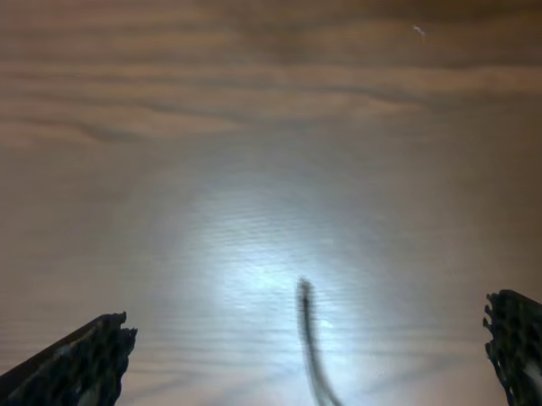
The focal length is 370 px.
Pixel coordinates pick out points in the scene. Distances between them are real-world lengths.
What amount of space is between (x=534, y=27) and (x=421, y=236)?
132mm

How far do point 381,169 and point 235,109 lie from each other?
9.4 centimetres

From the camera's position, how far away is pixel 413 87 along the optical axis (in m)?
0.203

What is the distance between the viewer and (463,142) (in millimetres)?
209

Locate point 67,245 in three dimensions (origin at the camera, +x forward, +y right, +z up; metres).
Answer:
(0.255, -0.137, -0.029)

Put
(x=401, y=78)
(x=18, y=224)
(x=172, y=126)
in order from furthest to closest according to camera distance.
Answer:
(x=18, y=224), (x=172, y=126), (x=401, y=78)

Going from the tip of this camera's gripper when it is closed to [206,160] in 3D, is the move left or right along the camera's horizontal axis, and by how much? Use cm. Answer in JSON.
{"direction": "left", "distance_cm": 4.5}

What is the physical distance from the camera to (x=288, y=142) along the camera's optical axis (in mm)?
220

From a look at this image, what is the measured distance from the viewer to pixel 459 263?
231 mm

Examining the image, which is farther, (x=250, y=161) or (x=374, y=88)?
(x=250, y=161)

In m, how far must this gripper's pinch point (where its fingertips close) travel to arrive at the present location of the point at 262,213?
0.143

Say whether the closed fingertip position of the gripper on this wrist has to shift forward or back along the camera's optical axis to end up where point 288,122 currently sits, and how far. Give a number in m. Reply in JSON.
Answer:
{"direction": "forward", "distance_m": 0.121}

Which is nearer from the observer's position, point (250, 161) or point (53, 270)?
point (250, 161)

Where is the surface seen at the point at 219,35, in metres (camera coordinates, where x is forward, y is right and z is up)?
(0.205, -0.028, 0.093)

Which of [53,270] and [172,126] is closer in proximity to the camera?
[172,126]

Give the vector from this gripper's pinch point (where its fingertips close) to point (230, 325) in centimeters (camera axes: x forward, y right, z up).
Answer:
(16.7, -3.4, -5.2)

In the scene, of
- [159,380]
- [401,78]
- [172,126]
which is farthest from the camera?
[159,380]

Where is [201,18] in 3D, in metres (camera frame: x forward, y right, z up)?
(0.204, -0.038, 0.102)

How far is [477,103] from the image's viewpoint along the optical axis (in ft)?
0.662

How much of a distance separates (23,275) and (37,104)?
0.121 meters

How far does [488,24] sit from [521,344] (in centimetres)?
18.6

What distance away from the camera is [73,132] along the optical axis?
0.232m

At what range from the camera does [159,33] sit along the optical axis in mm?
208

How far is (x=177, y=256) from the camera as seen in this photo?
249 millimetres

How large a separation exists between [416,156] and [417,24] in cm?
7.3

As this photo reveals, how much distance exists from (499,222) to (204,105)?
7.68 inches

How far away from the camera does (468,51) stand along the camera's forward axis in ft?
0.638
